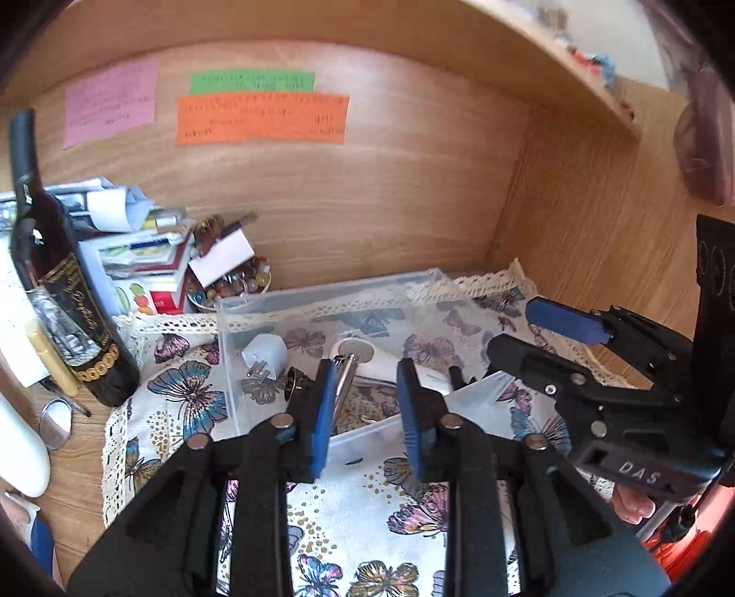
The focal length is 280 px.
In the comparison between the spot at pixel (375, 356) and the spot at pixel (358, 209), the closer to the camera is the spot at pixel (375, 356).
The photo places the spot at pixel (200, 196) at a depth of 291 millimeters.
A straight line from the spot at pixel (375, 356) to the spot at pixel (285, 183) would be 237 millimeters long.
